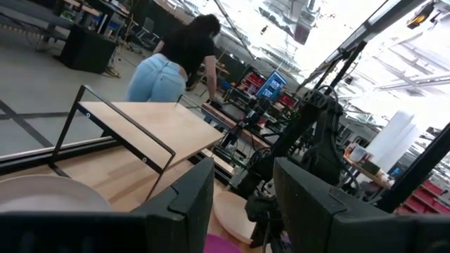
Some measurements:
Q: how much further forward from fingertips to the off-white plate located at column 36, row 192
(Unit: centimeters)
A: around 21.3cm
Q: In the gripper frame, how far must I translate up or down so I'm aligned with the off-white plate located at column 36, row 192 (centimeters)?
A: 17.0cm down
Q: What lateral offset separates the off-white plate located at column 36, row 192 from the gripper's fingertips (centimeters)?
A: 32.2cm to the left
